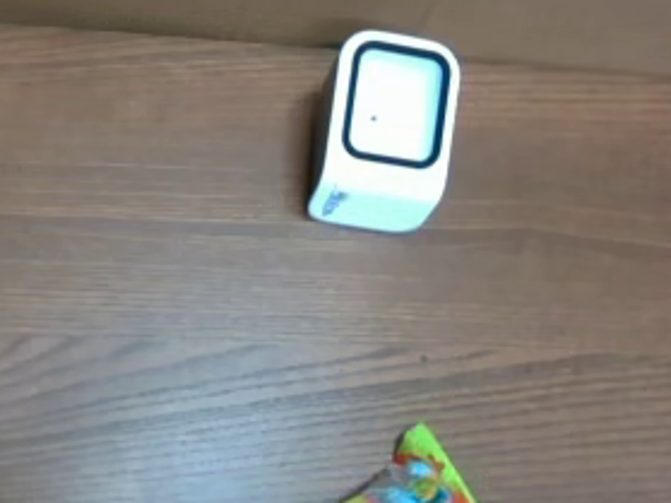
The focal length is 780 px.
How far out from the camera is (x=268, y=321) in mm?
566

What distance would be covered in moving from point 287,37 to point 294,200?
0.146 metres

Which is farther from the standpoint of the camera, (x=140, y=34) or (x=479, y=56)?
(x=479, y=56)

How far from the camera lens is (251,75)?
25.09 inches

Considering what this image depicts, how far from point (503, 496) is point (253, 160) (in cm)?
30.6

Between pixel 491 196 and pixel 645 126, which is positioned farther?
pixel 645 126

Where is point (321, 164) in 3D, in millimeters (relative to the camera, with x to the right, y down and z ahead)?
(-12, -62, 572)

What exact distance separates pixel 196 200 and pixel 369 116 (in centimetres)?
13.9

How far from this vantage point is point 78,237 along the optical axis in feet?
1.784

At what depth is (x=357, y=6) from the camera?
0.634 meters

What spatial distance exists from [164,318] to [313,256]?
0.407ft

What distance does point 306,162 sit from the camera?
0.623m

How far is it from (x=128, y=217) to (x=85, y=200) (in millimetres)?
34

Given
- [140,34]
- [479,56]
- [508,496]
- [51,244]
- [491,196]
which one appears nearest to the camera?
[51,244]

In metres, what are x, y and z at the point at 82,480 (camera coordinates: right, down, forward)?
(-0.164, 0.150, 0.486)

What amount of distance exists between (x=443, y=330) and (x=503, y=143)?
0.179m

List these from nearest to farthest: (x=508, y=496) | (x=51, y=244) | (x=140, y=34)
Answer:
(x=51, y=244) < (x=508, y=496) < (x=140, y=34)

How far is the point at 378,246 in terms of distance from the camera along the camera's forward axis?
0.615 metres

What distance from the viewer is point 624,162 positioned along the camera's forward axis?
2.351 feet

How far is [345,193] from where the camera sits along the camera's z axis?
0.572 metres

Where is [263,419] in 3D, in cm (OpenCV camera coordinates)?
(-5.1, 11.7, 53.8)

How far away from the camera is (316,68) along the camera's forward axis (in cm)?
65.8

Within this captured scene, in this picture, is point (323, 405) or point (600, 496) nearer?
point (323, 405)
